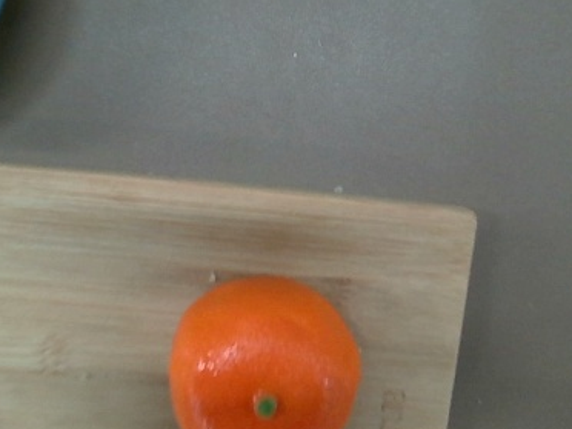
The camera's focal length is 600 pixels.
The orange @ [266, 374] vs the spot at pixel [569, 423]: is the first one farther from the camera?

No

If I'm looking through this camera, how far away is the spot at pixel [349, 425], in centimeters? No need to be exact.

27 cm

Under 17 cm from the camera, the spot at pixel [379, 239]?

No

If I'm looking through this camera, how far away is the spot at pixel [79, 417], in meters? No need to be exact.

0.26 m

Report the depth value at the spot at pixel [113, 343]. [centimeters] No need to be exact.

26 cm

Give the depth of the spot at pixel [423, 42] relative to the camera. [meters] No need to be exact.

0.26 m

